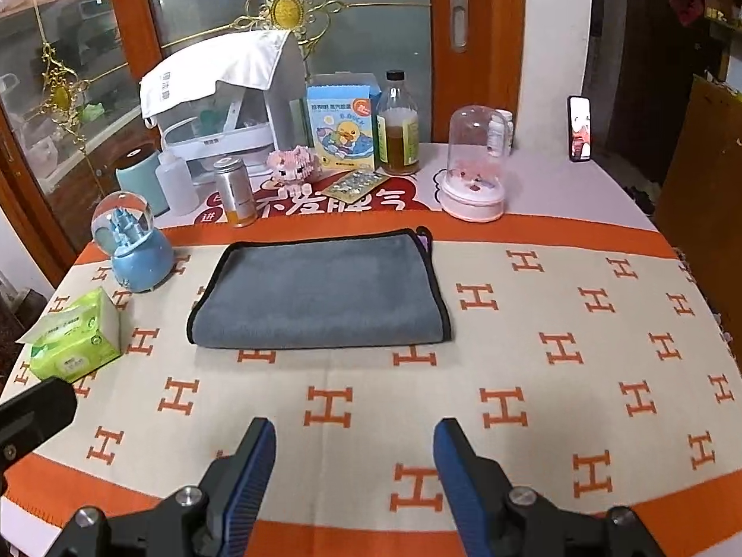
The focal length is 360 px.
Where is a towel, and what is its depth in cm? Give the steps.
Location: (320, 294)
Edge pixels: (194, 304), (438, 284)
Size in the image = sqrt((438 - 194)^2 + (304 - 284)^2) = 245 px
Real size: about 29.8 cm
Depth = focal length * real size / size in the image = 360 * 29.8 / 245 = 43.8 cm
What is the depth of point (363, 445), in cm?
32.2
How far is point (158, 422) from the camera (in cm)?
34.9
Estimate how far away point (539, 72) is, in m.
0.560
